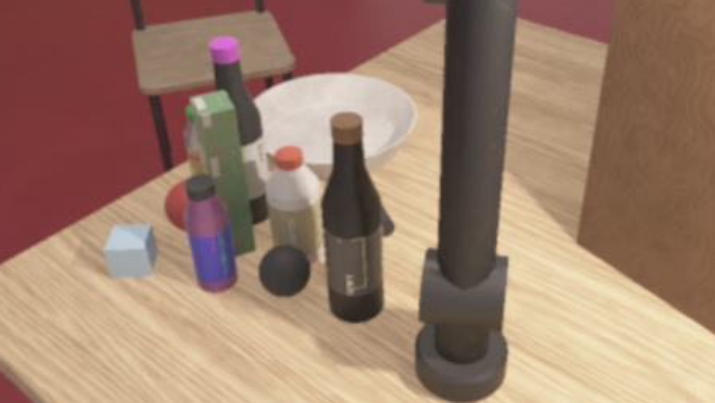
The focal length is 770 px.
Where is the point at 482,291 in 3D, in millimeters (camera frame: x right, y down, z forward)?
(107, 77, 657)

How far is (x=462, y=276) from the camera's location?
653mm

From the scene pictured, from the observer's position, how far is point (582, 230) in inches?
34.53

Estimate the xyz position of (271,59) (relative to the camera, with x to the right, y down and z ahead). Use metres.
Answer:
(-0.248, -0.413, 2.225)

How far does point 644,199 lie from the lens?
780mm

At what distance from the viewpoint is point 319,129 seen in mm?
1111

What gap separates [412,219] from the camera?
0.944m

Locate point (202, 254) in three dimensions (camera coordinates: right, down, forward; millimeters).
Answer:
(-164, 56, 824)

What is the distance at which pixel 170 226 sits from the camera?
3.130ft

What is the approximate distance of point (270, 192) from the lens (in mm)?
835

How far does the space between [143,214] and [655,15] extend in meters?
0.641

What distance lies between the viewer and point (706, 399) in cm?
71.4

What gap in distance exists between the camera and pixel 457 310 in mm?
664

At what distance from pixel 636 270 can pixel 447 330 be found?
0.867 ft

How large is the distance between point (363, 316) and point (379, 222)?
11.4 cm
